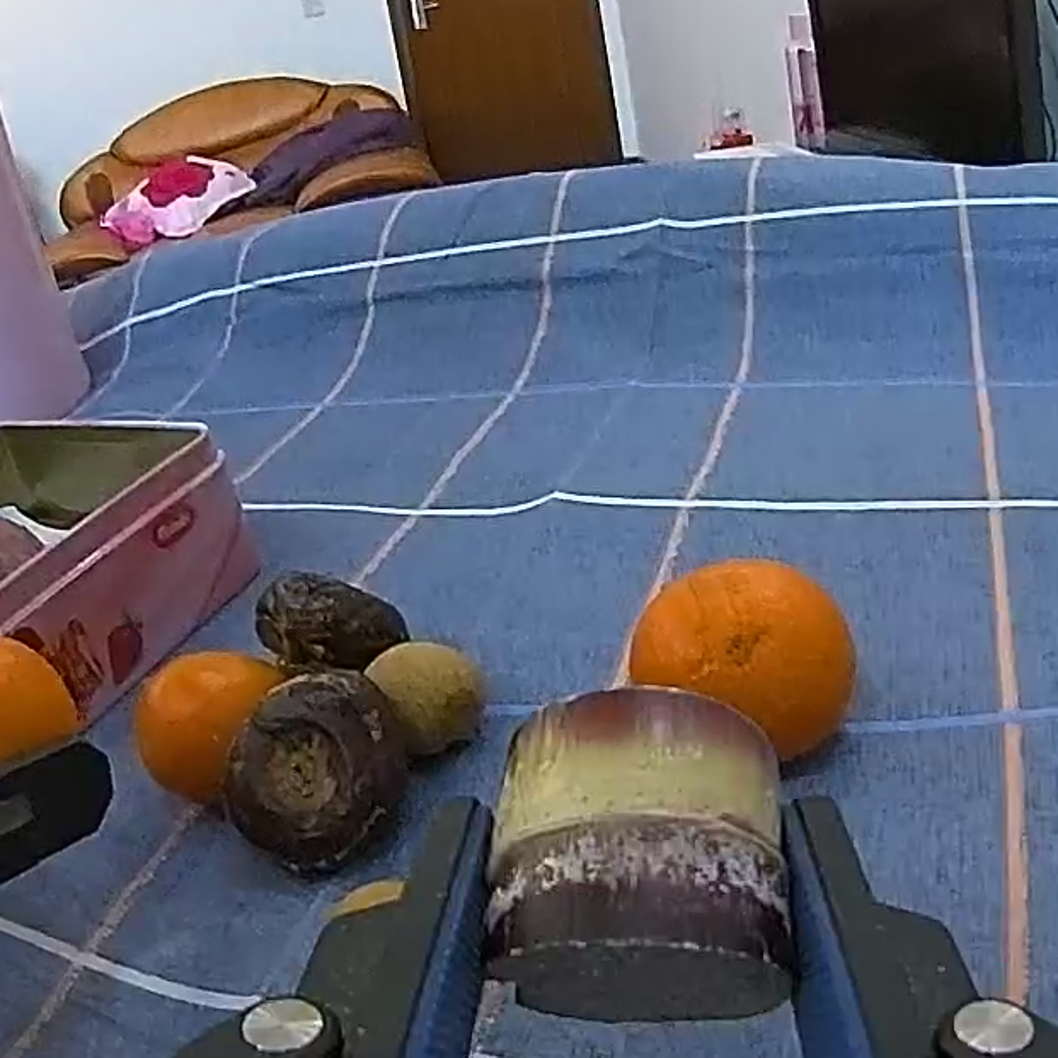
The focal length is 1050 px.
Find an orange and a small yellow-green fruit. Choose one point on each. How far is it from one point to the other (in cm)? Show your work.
Orange: pixel (741, 631), depth ~ 20.0 cm
Small yellow-green fruit: pixel (428, 685), depth ~ 22.2 cm
Difference in the image plane ~ 6.6 cm
Depth difference = 22.2 - 20.0 = 2.2 cm
Total distance = sqrt(difference in the image plane**2 + depth difference**2) = sqrt(6.6**2 + 2.2**2) = 7.0 cm
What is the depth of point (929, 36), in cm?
160.8
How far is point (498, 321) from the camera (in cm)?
44.3
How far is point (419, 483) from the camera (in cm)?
35.3
